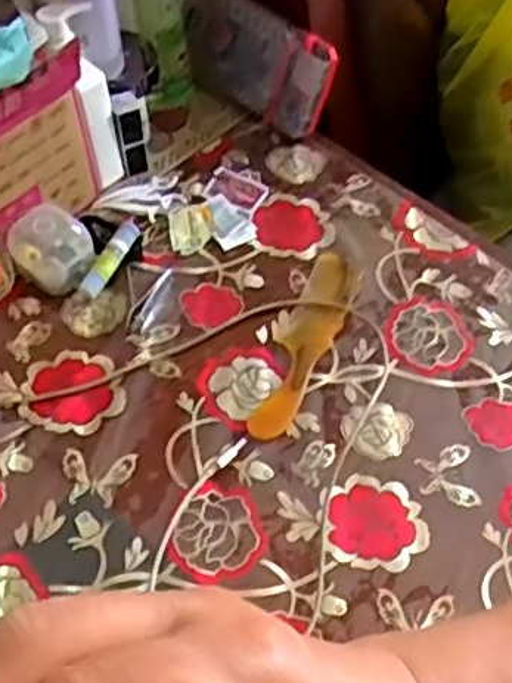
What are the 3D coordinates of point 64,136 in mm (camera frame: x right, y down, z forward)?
(-148, -156, 711)

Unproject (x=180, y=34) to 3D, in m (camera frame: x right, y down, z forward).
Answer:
(-0.064, -0.272, 0.826)

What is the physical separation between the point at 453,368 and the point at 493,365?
0.112 feet

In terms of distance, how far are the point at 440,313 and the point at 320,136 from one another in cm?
22.7

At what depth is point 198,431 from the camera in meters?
0.649

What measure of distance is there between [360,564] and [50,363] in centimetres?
29.8

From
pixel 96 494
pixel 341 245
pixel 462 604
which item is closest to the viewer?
pixel 462 604

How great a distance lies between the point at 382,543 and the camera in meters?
0.579

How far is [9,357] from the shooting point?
69.1 centimetres

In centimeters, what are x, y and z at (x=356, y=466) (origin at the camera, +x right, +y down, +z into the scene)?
(7.6, 9.6, 62.0)

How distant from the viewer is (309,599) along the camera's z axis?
55.4 centimetres

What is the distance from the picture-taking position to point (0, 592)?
0.569 meters

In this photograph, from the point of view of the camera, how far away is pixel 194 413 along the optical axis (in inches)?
25.76

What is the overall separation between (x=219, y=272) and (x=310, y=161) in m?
0.157

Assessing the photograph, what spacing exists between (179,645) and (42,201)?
1.987ft

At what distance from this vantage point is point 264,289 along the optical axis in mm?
729

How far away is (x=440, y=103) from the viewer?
88.5 centimetres

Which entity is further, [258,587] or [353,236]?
[353,236]

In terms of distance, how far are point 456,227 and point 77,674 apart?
0.682 metres

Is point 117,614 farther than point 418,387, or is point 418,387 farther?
point 418,387

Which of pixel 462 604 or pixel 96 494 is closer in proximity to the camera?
pixel 462 604

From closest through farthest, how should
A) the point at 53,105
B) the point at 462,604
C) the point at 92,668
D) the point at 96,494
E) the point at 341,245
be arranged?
the point at 92,668 < the point at 462,604 < the point at 96,494 < the point at 53,105 < the point at 341,245

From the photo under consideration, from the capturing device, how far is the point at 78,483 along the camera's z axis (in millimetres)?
618
